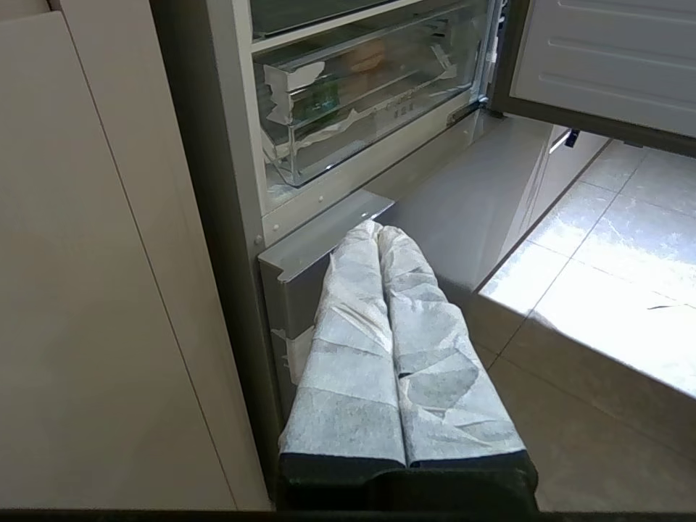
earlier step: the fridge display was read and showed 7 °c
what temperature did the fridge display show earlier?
it showed 7 °c.

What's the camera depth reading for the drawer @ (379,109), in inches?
25.5 in

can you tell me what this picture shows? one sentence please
a gripper with its fingers wrapped in whitish material is in front of a grey fridge with its upper door open, showing a clear drawer inside, next to a beige cabinet and a tiled floor.

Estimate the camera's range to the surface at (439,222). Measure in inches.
31.6 in

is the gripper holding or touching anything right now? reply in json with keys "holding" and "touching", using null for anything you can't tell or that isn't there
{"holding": null, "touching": null}

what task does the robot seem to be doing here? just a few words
opening or closing a fridge

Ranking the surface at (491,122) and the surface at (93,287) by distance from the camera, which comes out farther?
the surface at (491,122)

